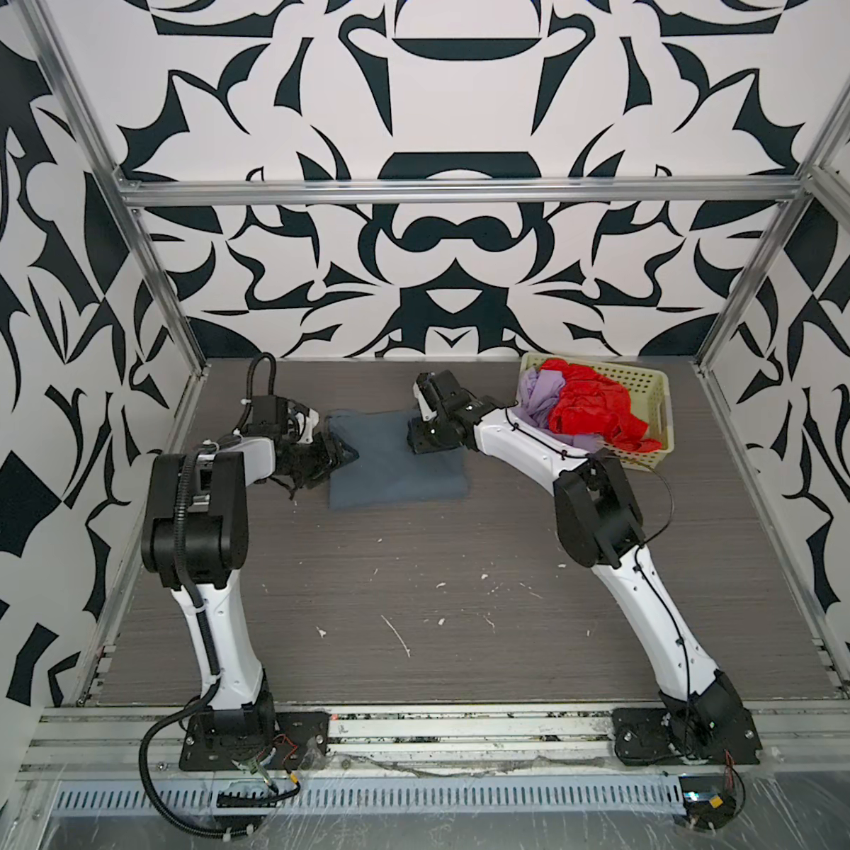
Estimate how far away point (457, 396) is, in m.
0.880
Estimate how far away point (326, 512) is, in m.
0.988
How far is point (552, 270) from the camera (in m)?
1.109
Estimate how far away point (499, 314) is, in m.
1.186
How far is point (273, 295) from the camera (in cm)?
115.4
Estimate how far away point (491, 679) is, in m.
0.801
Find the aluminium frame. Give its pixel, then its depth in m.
(98, 739), 0.765 m
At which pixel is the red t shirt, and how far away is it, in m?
(588, 404), 1.003 m
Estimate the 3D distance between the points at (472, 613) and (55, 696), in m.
0.646
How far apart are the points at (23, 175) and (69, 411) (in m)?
0.345
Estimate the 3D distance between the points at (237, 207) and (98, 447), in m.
0.495
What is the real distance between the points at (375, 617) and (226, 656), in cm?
30.3
